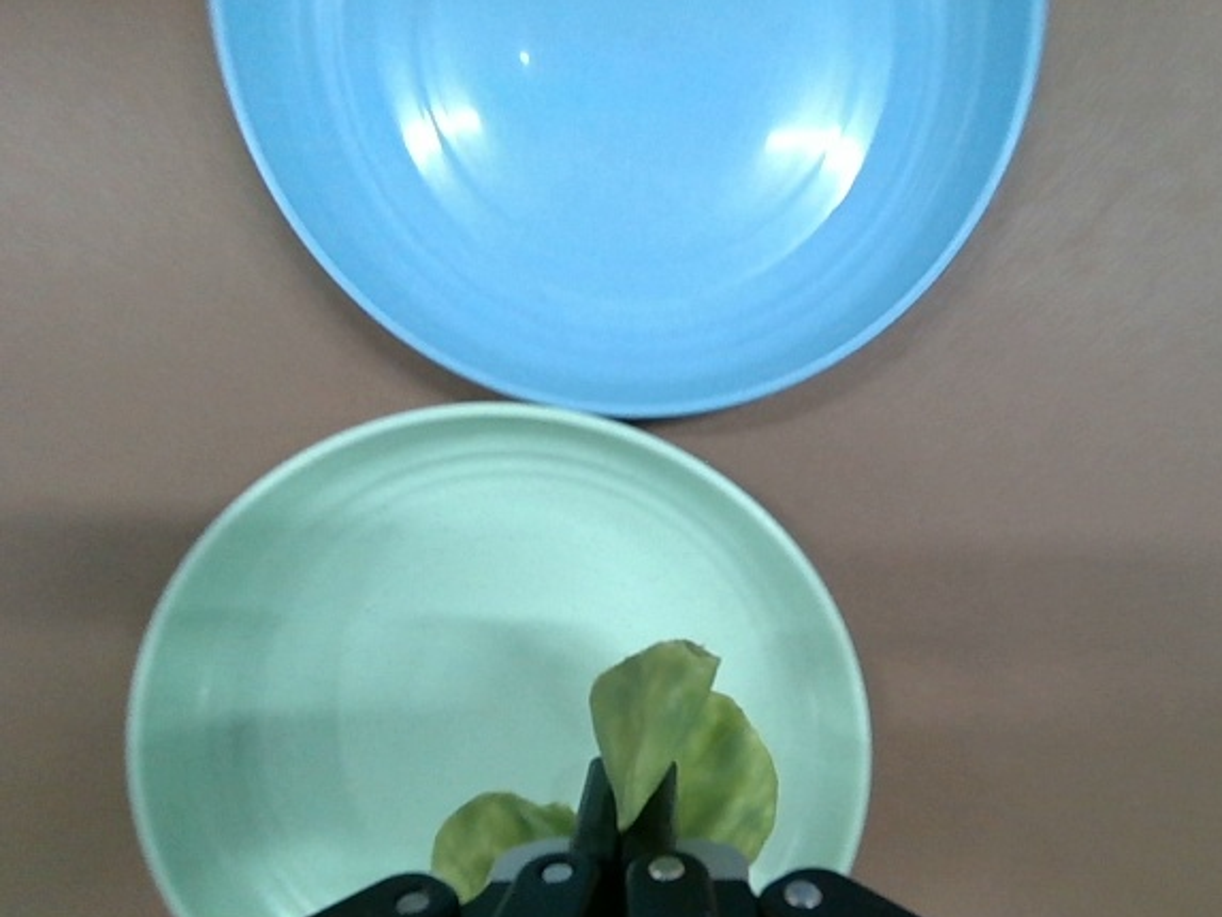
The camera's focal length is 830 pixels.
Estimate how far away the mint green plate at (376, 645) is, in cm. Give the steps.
True size ≈ 18.3 cm
Edge pixels: (132, 709), (838, 615)
Size in pixels = sqrt((838 - 132)^2 + (709 - 615)^2) = 712 px
Depth = focal length * true size / size in pixels = 830 * 18.3 / 712 = 21.3 cm
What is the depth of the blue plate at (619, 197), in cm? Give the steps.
True size ≈ 17.3 cm
Edge pixels: (278, 200), (986, 200)
Size in pixels = 986 - 278 = 708 px
Depth = focal length * true size / size in pixels = 830 * 17.3 / 708 = 20.3 cm
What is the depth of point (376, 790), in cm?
23.8
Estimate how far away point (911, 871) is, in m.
0.258
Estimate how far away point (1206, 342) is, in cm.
23.7
